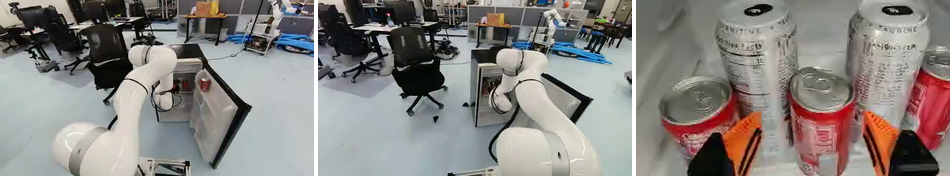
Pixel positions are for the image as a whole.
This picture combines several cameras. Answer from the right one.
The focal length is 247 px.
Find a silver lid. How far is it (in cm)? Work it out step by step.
Location: (822, 89)
Edges: (790, 90), (852, 90)
Size in pixels = 852 - 790 = 62 px
Real size: about 5.0 cm
Depth = focal length * real size / size in pixels = 247 * 5.0 / 62 = 19.9 cm
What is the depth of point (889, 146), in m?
0.148
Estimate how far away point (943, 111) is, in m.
0.232
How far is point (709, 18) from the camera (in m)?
0.392
